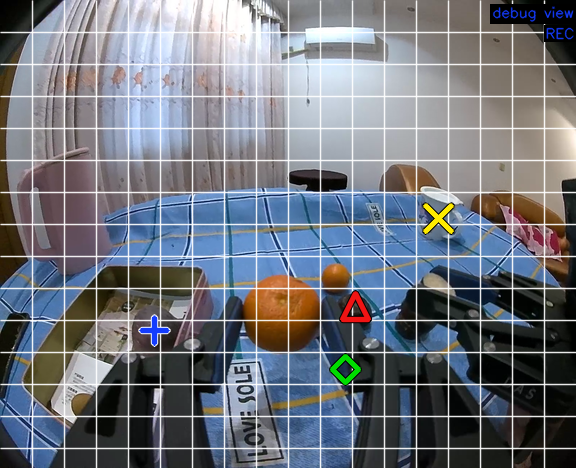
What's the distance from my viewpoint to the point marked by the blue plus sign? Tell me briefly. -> Approximately 14.4 centimetres.
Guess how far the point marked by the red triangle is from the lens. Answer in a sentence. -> It's about 20.4 centimetres away.
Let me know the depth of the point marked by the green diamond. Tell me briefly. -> 6.9 centimetres from the camera.
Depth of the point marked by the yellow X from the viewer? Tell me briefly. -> 37.1 centimetres from the camera.
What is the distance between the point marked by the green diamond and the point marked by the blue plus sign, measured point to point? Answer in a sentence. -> My estimate is 14.7 centimetres.
